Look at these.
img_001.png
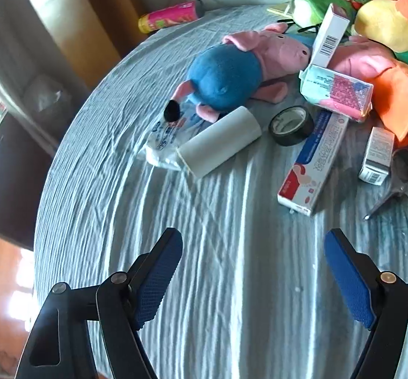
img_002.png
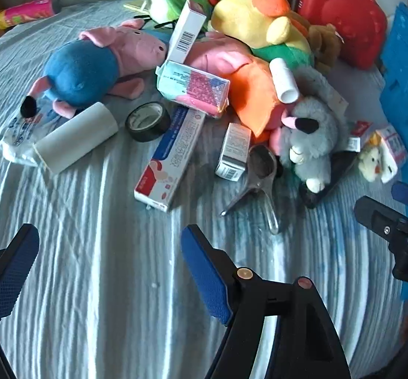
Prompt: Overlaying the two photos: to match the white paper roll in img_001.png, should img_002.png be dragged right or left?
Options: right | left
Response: right

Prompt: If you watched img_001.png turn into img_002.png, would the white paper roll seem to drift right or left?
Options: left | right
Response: left

